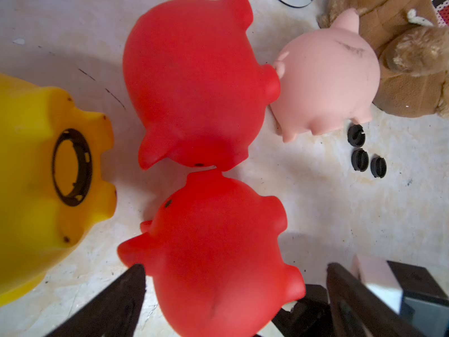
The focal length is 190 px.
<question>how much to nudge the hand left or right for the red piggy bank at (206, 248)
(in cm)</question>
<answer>left by 1.6cm</answer>
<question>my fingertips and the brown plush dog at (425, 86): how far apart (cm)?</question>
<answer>34.3cm</answer>
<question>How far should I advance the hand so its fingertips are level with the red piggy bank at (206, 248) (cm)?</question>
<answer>1.5cm</answer>
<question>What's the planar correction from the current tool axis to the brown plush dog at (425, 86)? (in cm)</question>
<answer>right by 26.1cm, then up by 6.4cm</answer>
